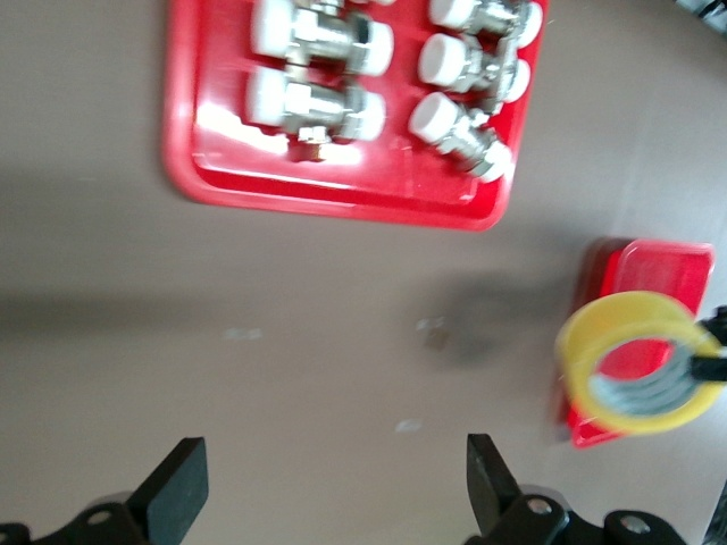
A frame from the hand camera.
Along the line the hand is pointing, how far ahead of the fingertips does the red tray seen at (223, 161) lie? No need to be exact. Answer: 20cm
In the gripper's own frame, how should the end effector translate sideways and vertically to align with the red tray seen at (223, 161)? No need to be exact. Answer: 11cm left, then 14cm up
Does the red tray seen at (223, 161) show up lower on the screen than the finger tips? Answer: no
